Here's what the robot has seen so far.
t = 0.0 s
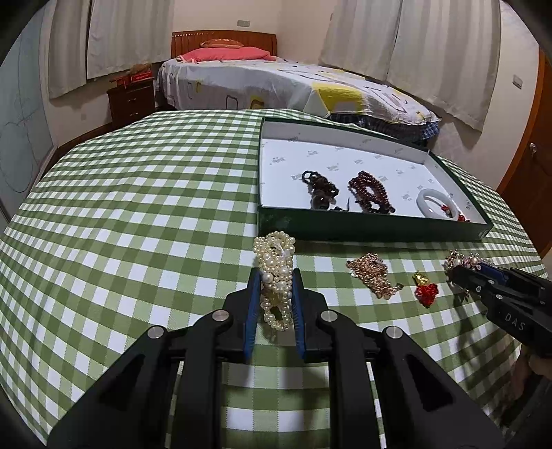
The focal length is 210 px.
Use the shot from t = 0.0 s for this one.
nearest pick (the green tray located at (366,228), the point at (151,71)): green tray located at (366,228)
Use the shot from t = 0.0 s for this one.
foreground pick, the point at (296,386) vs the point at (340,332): point at (340,332)
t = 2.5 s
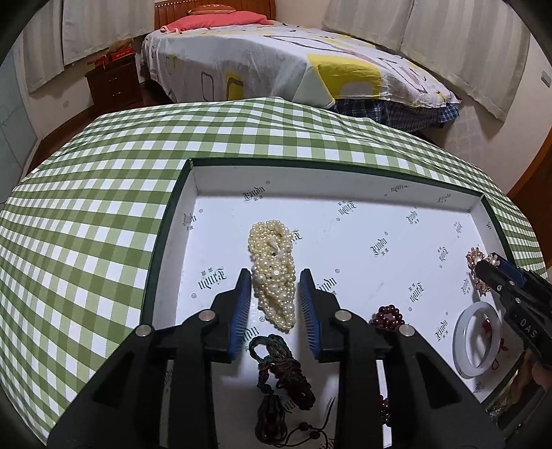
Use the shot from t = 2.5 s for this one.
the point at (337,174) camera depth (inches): 6.2
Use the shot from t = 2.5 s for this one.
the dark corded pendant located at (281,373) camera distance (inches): 3.6
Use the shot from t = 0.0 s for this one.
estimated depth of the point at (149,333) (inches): 2.3
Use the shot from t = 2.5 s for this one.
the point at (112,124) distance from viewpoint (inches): 10.7
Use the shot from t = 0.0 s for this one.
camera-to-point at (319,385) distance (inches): 3.9
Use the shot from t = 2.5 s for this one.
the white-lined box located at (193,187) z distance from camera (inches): 6.0
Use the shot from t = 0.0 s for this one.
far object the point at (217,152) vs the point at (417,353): point at (217,152)
